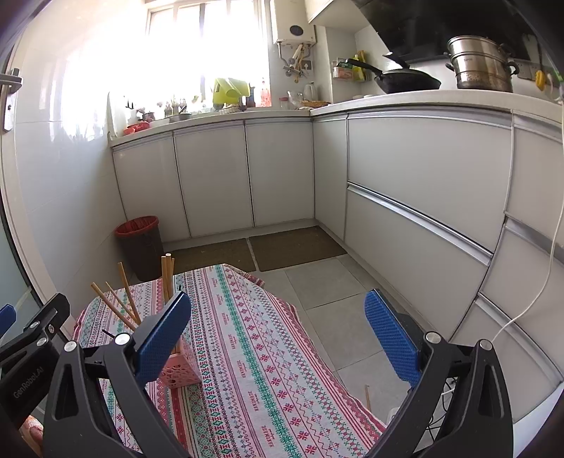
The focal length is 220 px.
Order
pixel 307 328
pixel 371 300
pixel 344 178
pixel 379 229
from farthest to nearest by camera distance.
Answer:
pixel 344 178, pixel 379 229, pixel 307 328, pixel 371 300

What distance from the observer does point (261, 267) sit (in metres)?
1.08

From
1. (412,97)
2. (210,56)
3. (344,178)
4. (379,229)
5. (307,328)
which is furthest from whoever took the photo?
(210,56)

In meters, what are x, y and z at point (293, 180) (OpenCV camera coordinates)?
(0.089, -0.307, 1.261)

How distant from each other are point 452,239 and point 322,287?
583 millimetres

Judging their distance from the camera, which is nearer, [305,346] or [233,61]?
[305,346]

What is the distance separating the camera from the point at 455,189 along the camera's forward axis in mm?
406

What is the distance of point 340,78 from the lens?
1.20 metres

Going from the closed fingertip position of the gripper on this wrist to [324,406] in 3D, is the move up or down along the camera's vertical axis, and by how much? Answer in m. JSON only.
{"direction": "down", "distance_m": 0.235}

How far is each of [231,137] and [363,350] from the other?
1.14 m

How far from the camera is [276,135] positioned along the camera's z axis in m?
1.13

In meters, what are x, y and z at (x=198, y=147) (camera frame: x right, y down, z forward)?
(-0.423, -0.455, 1.048)

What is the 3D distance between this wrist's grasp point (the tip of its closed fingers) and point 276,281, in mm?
862

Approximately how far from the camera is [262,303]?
495 millimetres

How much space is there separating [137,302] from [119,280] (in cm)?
58.8

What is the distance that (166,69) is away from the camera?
1190 millimetres

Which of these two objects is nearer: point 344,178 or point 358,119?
point 358,119

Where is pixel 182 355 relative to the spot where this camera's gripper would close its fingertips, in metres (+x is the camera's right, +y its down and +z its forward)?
(-0.142, 0.143, 0.130)

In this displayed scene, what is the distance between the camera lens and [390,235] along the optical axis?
714 millimetres

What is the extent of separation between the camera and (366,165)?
774 mm

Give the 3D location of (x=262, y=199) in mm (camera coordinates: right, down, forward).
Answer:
(-90, -193, 1269)

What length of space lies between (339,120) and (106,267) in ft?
4.22

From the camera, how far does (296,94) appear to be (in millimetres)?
1372

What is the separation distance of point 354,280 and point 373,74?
1368mm

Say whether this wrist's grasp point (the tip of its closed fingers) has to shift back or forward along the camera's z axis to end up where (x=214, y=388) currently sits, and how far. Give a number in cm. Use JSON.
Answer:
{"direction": "forward", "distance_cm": 16.2}

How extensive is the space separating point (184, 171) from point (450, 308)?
4.300 ft
